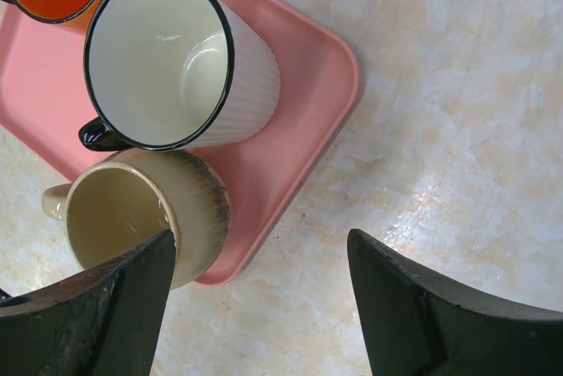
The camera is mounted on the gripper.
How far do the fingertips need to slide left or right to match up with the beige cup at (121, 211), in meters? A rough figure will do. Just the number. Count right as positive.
-0.10
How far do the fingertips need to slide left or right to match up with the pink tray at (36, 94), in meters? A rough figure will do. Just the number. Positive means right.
-0.22
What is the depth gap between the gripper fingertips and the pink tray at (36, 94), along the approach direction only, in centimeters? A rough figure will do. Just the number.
20
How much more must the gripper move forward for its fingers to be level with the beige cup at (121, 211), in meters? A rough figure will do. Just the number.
0.06
